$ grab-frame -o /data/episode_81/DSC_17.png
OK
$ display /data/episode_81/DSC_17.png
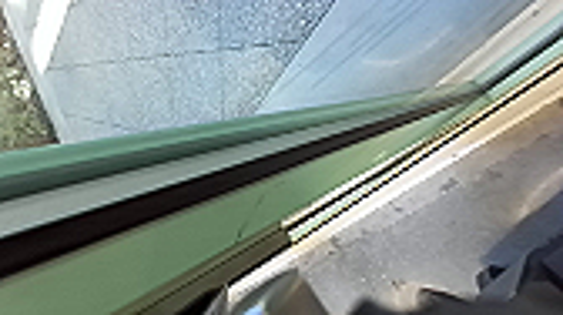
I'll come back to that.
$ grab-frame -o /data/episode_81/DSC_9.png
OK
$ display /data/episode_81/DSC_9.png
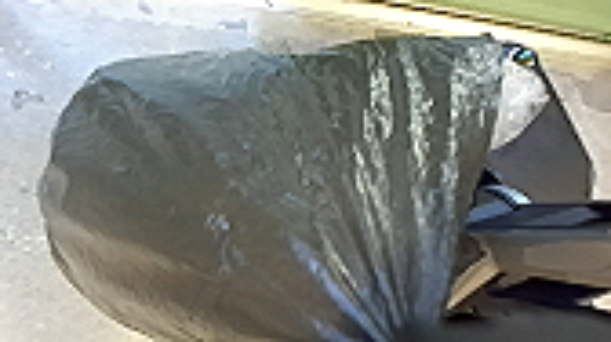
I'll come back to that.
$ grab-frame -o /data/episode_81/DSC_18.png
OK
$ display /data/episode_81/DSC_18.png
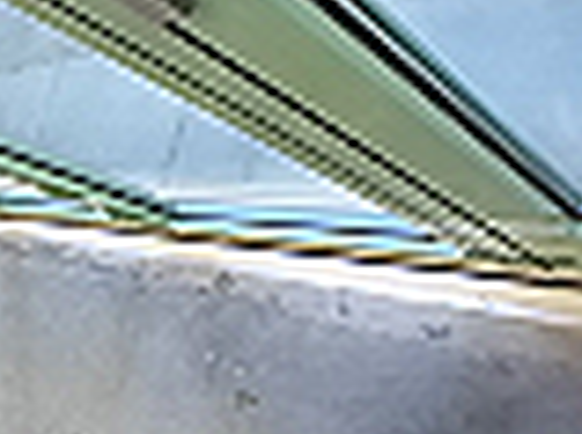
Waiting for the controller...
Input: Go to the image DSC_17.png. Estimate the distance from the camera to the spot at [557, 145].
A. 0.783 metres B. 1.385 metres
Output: A.
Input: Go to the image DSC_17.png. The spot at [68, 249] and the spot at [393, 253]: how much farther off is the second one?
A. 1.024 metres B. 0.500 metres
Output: A.
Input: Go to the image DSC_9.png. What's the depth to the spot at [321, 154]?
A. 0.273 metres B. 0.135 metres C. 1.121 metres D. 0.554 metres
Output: B.
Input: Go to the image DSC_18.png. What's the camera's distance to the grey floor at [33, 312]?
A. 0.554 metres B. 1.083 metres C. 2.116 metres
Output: C.
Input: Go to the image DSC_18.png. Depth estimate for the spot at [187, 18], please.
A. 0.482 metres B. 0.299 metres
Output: A.
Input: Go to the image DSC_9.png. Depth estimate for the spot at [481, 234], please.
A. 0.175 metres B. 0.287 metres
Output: B.
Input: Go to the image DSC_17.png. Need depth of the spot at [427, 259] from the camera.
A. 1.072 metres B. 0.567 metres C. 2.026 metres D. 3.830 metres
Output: A.
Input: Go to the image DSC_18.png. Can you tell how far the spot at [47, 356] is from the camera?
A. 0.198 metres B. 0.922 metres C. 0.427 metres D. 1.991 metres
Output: D.
